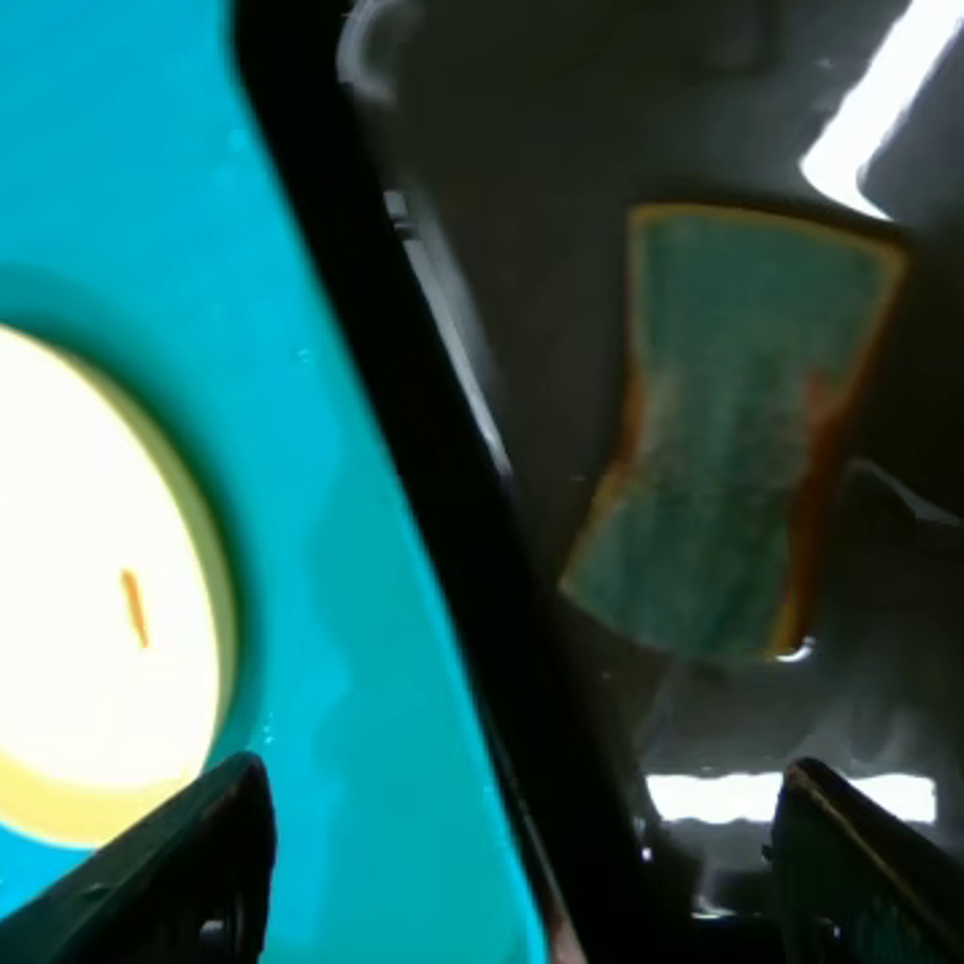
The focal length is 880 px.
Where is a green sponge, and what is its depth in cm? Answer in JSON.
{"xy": [762, 287], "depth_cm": 17.4}
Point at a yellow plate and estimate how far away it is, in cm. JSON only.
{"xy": [6, 500], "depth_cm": 30.3}
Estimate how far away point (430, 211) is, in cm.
22.1
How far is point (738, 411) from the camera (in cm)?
18.2
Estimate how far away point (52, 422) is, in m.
0.28
